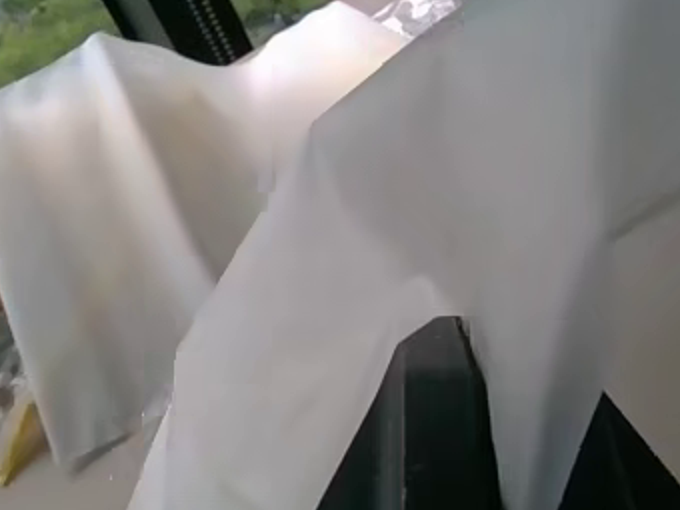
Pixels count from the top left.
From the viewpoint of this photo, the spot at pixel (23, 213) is 37.5 cm away.
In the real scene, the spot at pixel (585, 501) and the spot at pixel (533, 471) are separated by 0.5 cm, point to point.
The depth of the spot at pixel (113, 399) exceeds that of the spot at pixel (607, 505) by 26.9 cm.
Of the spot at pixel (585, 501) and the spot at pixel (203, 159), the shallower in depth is the spot at pixel (585, 501).
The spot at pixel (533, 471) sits 6.4 cm from the camera.
